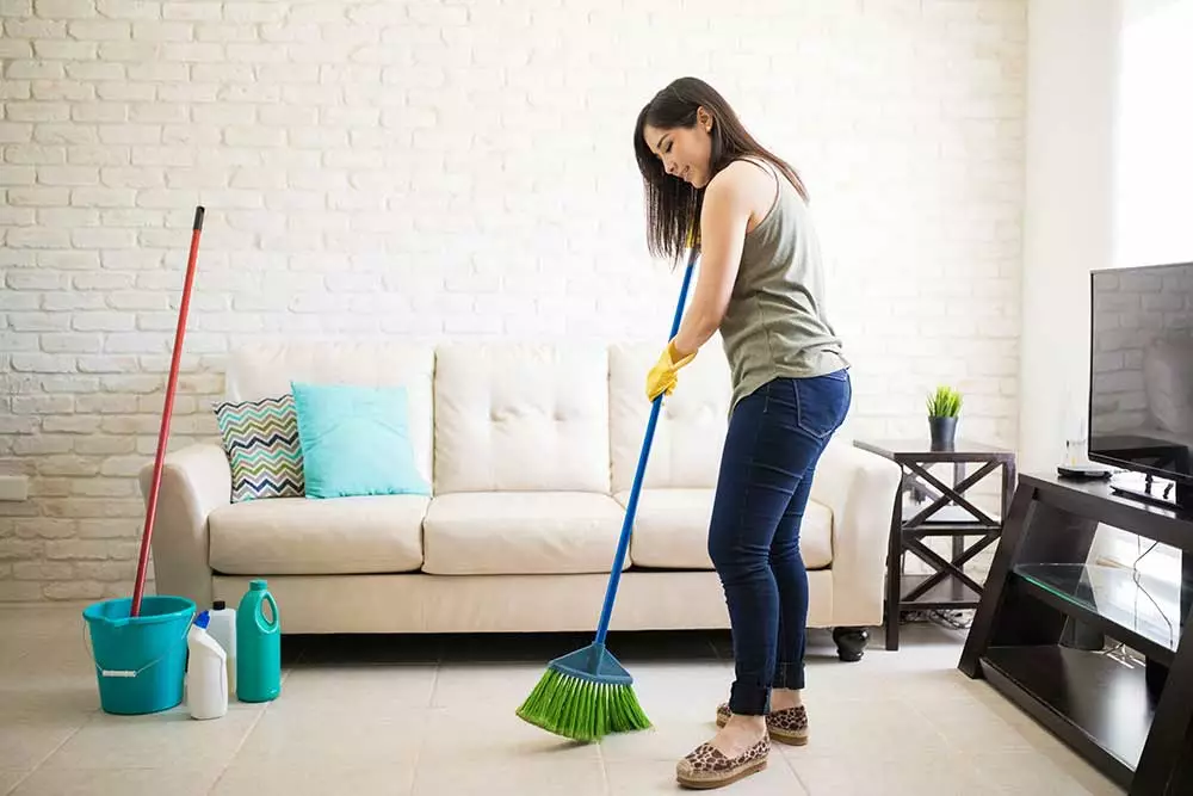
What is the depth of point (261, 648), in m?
2.865
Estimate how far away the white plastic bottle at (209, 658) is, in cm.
275.6
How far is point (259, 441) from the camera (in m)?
3.463
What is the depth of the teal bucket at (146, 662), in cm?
278.3
